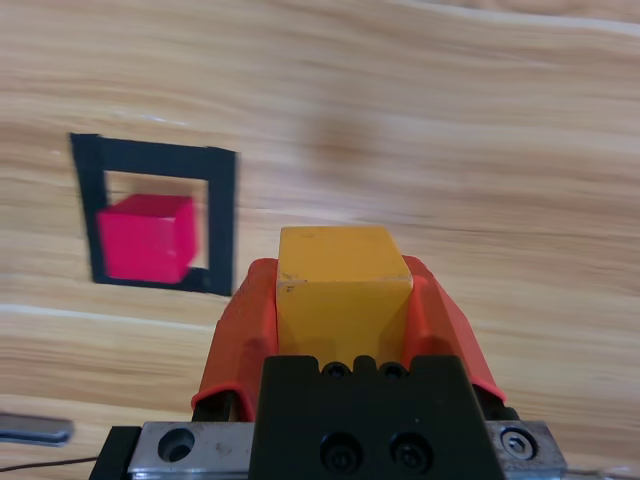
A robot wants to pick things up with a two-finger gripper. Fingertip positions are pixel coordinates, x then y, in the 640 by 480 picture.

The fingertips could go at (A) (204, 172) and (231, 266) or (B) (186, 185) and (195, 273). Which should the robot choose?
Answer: B

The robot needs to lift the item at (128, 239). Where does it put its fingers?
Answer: [[114, 178], [205, 272]]

